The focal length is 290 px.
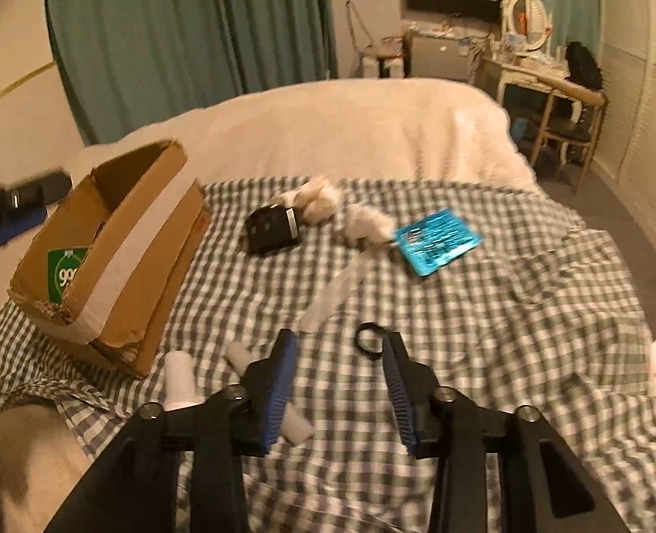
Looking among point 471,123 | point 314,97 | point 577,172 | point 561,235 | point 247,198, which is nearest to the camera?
point 561,235

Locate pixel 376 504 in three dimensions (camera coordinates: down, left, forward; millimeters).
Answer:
(188, -36, 169)

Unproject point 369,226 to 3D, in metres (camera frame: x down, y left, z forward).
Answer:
(-0.048, -0.050, 0.343)

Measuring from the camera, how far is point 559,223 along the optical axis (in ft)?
1.053

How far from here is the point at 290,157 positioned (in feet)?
1.541

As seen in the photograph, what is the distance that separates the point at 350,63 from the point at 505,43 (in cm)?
120.6

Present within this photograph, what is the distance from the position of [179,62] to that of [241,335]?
6.259 ft

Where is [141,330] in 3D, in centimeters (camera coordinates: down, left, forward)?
(6.7, 19.7, 25.5)

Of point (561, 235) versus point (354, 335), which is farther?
point (561, 235)

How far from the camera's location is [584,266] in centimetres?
23.9

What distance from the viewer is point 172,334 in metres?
0.301

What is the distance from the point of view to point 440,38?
131.2cm

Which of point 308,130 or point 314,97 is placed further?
point 314,97

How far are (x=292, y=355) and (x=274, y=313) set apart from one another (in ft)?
0.688

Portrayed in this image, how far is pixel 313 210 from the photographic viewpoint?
0.381m

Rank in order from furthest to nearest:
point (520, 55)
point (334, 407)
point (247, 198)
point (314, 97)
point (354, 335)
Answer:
point (520, 55) → point (314, 97) → point (247, 198) → point (354, 335) → point (334, 407)

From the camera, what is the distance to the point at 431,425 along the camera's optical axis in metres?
0.067

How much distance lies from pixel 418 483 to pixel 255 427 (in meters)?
0.185

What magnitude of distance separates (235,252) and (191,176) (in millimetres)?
128

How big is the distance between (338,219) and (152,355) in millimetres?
297

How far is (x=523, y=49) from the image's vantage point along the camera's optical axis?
1.292 meters

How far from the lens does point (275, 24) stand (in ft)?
5.441

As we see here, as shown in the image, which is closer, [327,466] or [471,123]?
[327,466]
